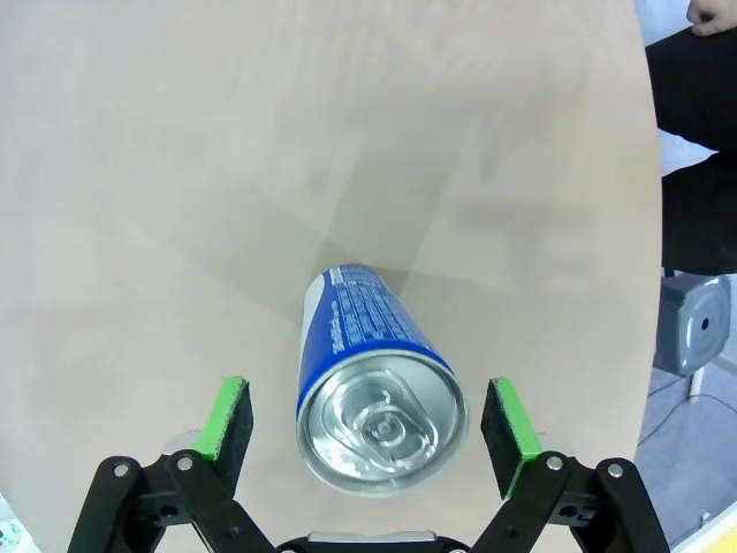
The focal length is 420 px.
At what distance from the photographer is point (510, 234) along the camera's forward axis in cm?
24.4

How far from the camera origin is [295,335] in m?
0.240

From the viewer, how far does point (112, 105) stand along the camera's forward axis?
0.194m

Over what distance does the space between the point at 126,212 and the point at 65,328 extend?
0.300 feet

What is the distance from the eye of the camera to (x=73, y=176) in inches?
7.86

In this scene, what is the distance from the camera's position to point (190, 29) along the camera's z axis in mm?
191

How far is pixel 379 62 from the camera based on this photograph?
211mm

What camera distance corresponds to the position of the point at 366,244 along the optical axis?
234 mm

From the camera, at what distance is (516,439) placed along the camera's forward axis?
3.97 inches

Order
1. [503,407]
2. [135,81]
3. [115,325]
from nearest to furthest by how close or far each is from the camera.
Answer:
1. [503,407]
2. [135,81]
3. [115,325]

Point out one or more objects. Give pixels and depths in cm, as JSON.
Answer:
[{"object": "standing blue can", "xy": [375, 385], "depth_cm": 11.6}]

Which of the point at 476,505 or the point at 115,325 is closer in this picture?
the point at 115,325

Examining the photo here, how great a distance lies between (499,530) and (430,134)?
0.205 m

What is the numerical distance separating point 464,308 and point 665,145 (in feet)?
4.739

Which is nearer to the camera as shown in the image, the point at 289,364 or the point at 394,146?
the point at 394,146

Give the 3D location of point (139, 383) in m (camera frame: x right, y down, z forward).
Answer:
(-0.148, 0.063, 0.234)

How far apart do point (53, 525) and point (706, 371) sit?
85.19 inches

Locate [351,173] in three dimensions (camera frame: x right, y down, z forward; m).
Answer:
(-0.010, -0.062, 0.224)
